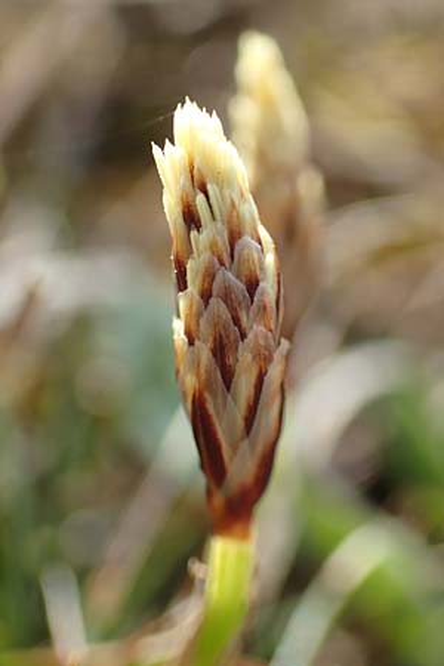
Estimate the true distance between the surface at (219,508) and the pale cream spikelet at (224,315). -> Looks like 0.9 cm.
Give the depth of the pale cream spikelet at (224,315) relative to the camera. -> Approximately 6.4 cm.
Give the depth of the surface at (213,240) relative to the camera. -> The camera is 6.4 cm from the surface at (213,240).
